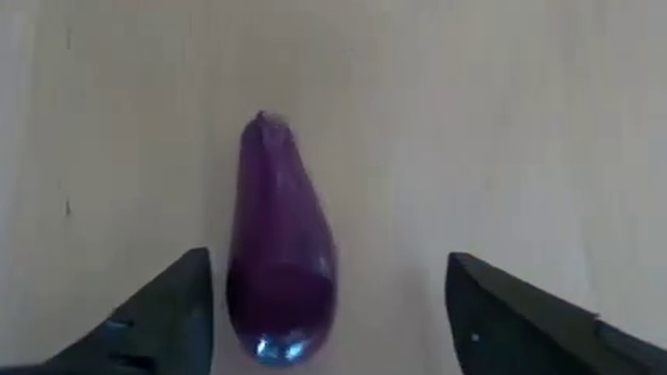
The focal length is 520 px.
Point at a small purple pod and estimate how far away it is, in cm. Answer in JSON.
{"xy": [283, 235], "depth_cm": 10.8}
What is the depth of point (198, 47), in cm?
14.1
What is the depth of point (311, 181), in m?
0.13
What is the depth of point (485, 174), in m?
0.13
